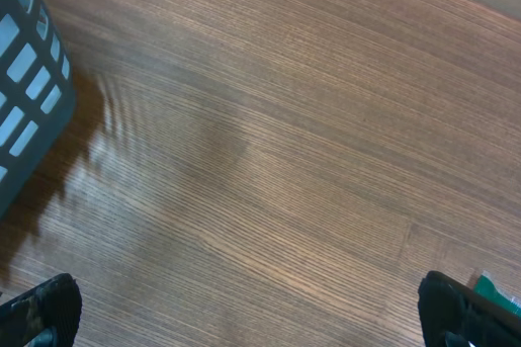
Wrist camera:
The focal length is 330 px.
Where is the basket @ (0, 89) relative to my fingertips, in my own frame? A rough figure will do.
left by 14 centimeters, up by 3 centimeters, forward by 12 centimeters

